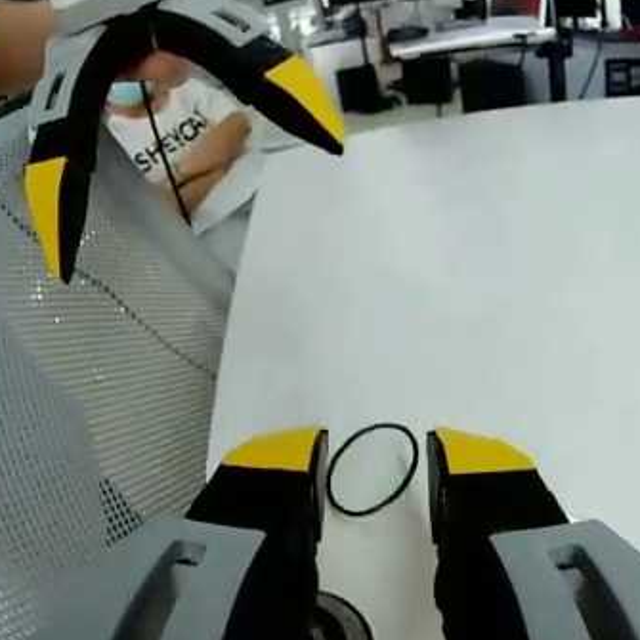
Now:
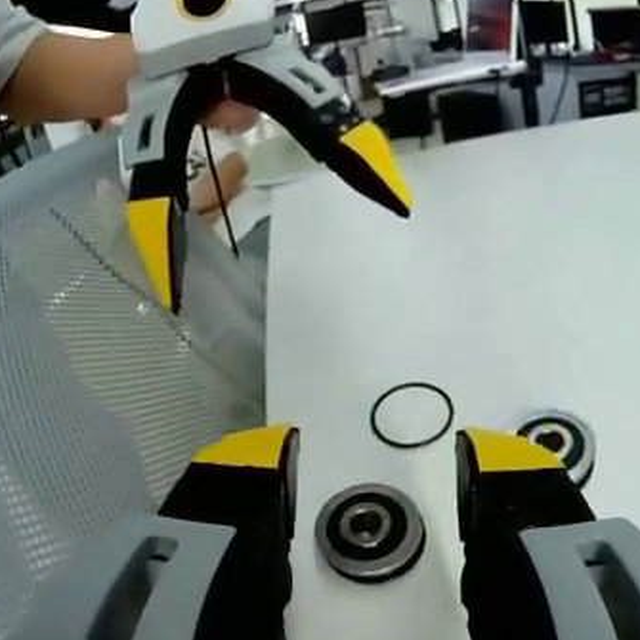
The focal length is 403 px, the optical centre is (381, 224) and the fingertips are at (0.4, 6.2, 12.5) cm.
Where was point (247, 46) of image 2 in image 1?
out of view
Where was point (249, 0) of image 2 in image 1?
out of view
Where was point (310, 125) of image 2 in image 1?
[237, 65]
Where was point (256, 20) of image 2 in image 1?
out of view
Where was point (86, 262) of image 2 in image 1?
[28, 250]
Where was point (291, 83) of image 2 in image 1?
[216, 25]
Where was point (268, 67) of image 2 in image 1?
[192, 12]
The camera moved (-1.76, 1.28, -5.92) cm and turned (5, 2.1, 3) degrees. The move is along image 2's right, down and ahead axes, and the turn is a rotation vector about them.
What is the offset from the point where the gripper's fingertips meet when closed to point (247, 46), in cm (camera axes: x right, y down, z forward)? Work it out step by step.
Match in image 1: out of view, so can't triangulate
Depth by eye ≈ 19.8 cm
Right of the camera ≈ -7.4 cm
Down from the camera ≈ -9.8 cm
From the fingertips = (right, down, depth) - fingertips = (-7.4, -9.8, 19.8) - (0.4, 6.2, 12.5) = (-7.8, -16.0, 7.3) cm
Between the fingers? no
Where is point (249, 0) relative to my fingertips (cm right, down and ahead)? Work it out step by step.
Match in image 1: out of view, so can't triangulate
Depth by eye ≈ 17.5 cm
Right of the camera ≈ -6.8 cm
Down from the camera ≈ -11.5 cm
From the fingertips = (right, down, depth) - fingertips = (-6.8, -11.5, 17.5) - (0.4, 6.2, 12.5) = (-7.2, -17.7, 5.0) cm
Between the fingers? no
